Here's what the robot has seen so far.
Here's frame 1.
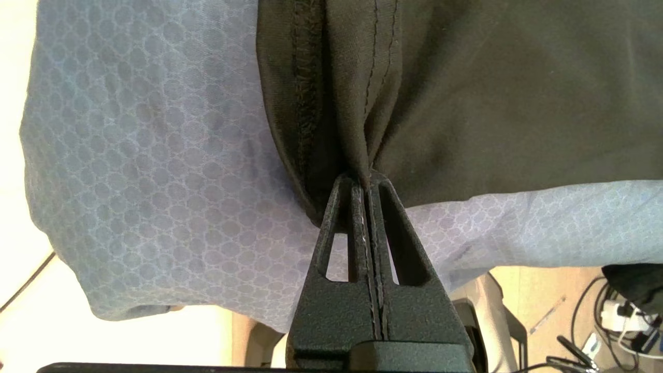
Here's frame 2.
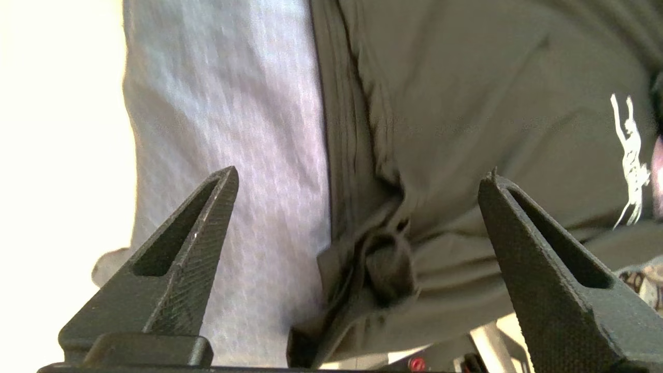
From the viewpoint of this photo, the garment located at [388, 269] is 0.21 metres away.
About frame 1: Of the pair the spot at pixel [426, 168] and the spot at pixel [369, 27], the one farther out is the spot at pixel [426, 168].
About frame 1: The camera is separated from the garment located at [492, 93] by 0.14 metres.
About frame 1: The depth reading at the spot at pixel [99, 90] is 0.13 metres.
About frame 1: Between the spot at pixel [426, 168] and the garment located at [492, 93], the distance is 0.04 metres.
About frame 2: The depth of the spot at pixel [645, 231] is 0.30 metres.
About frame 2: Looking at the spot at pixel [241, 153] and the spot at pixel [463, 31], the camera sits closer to the spot at pixel [241, 153].
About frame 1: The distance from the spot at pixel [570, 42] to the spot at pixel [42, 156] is 0.23 metres.
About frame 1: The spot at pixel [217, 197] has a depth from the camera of 0.13 metres.
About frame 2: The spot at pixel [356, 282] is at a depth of 0.21 metres.
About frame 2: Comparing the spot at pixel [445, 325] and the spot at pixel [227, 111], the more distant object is the spot at pixel [445, 325].
